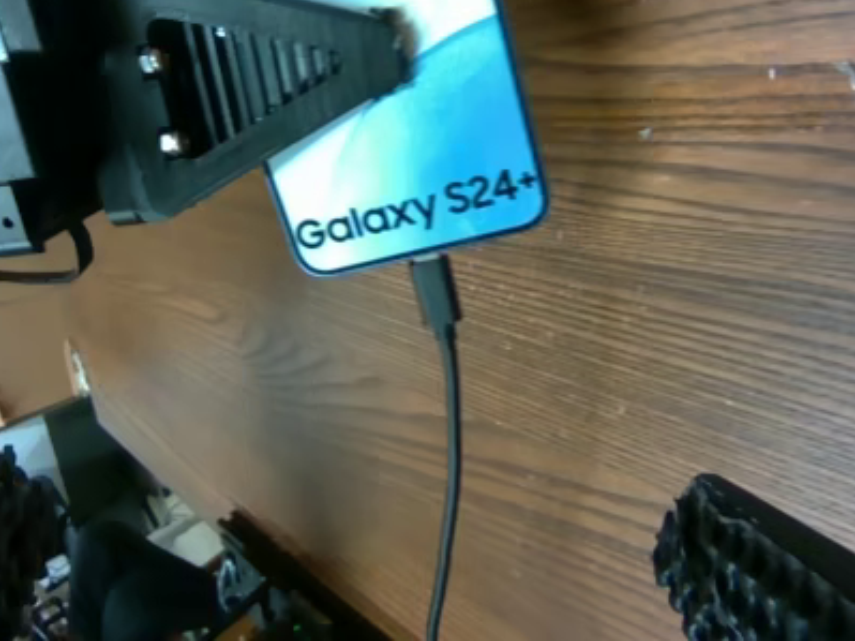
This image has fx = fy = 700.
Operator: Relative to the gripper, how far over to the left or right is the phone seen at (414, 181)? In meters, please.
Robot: right: 0.010m
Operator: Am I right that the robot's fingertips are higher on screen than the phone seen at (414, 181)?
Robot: no
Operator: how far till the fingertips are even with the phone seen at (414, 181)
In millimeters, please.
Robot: ~108mm
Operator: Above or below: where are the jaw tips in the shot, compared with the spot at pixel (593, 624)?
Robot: above
